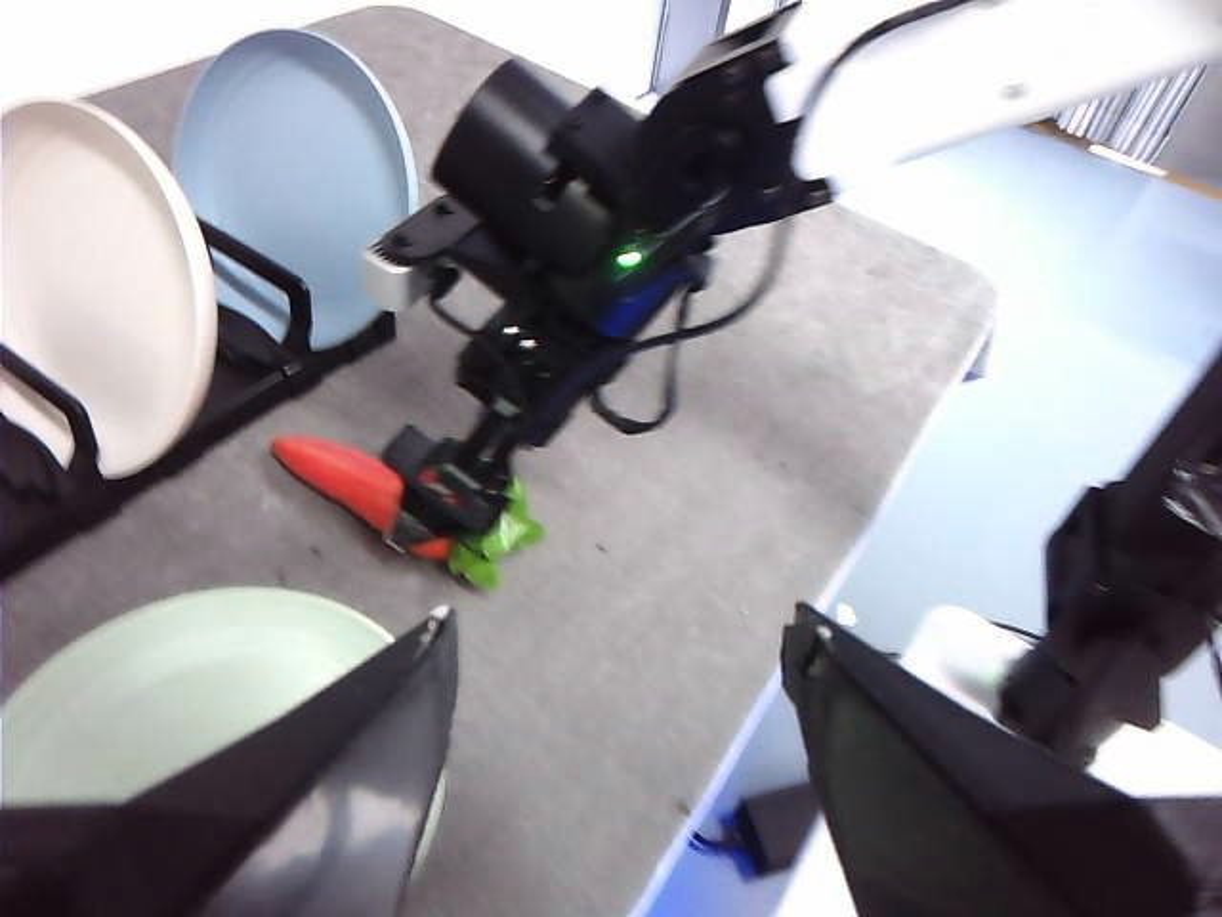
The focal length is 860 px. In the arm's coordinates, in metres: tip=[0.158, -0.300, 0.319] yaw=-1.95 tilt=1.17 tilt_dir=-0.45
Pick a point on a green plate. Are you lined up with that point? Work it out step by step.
Green plate: at (170, 707)
Spot straight below the gripper: below the image
Error right in the image ≈ -0.172 m
Error up in the image ≈ 0.142 m
Image right, in the arm's axes = (cos(yaw), sin(yaw)) = (cos(-1.95), sin(-1.95)) = (-0.370, -0.929)
Image up, in the arm's axes = (-sin(yaw), cos(yaw)) = (0.929, -0.370)
Move = error right · image right + error up · image up = -0.172 · (-0.370, -0.929) + 0.142 · (0.929, -0.370) = (0.196, 0.107) m
Target = tip + move = (0.158, -0.300) + (0.196, 0.107) = (0.354, -0.193) m
Length of the move = √(0.196² + 0.107²) = 0.223 m
Lined up (within 0.02 m)? 0.223 ≥ 0.02, so no
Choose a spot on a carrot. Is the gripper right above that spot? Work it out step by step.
Carrot: at (346, 482)
Spot straight below the gripper: below the image
Error right in the image ≈ -0.118 m
Error up in the image ≈ 0.275 m
Image right, in the arm's axes = (cos(yaw), sin(yaw)) = (cos(-1.95), sin(-1.95)) = (-0.370, -0.929)
Image up, in the arm's axes = (-sin(yaw), cos(yaw)) = (0.929, -0.370)
Move = error right · image right + error up · image up = -0.118 · (-0.370, -0.929) + 0.275 · (0.929, -0.370) = (0.299, 0.008) m
Target = tip + move = (0.158, -0.300) + (0.299, 0.008) = (0.457, -0.292) m
Length of the move = √(0.299² + 0.008²) = 0.299 m
Lined up (within 0.02 m)? 0.299 ≥ 0.02, so no
